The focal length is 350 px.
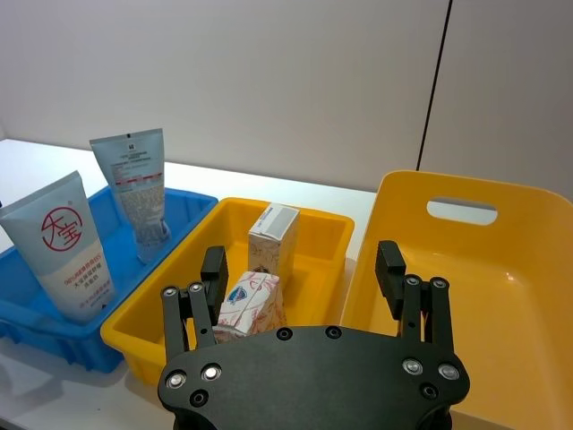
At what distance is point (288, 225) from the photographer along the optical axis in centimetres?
33.9

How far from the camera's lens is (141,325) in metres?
0.337

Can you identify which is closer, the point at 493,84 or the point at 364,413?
the point at 364,413

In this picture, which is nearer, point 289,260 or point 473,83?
point 289,260

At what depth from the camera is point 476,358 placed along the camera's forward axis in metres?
0.347

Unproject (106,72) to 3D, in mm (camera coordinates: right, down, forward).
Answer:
(-328, -255, 627)

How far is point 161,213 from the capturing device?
405 millimetres

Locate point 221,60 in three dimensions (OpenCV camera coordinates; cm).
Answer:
(-10.4, -23.9, 54.6)

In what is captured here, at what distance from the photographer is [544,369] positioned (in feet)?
1.090

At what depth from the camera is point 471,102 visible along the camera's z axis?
1.522ft

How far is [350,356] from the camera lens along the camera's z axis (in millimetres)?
112

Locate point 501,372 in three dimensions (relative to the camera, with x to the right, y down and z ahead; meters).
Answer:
(0.205, 0.152, 0.334)

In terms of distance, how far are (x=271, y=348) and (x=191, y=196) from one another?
392 millimetres

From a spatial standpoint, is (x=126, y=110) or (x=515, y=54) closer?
(x=515, y=54)

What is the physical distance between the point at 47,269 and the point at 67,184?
7.3 centimetres

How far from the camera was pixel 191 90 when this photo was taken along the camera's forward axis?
59.6cm

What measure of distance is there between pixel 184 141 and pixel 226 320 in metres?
0.487

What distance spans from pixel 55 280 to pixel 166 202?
209 millimetres

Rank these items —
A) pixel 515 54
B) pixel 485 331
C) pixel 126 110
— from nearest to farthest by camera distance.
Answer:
pixel 485 331 → pixel 515 54 → pixel 126 110

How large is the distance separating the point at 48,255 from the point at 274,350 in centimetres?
25.7

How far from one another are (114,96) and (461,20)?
1.912 ft

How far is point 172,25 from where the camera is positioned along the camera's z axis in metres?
0.538

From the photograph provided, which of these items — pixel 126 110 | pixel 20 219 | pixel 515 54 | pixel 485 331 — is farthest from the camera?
pixel 126 110
